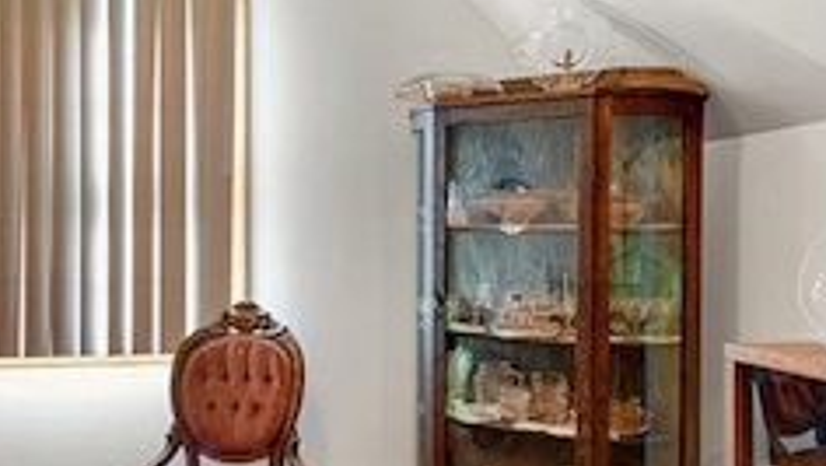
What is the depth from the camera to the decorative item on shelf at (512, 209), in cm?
299.0
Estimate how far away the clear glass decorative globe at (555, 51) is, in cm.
288.9
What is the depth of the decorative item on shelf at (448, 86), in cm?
296.6
